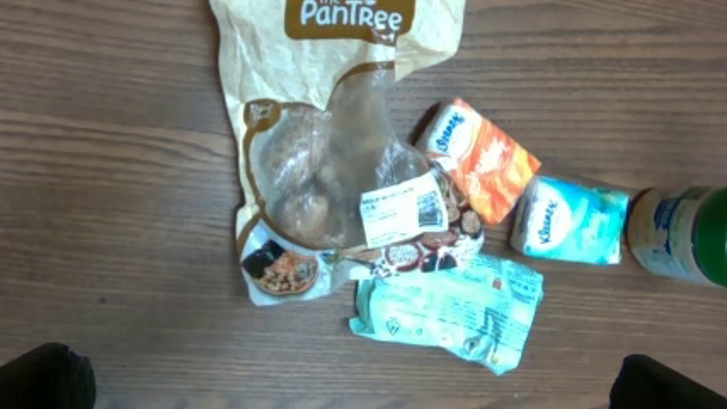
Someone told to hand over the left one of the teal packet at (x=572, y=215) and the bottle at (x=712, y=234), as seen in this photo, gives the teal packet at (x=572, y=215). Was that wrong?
no
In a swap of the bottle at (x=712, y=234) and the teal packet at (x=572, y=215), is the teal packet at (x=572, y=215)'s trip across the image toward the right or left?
right
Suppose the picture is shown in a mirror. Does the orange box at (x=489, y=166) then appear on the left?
yes
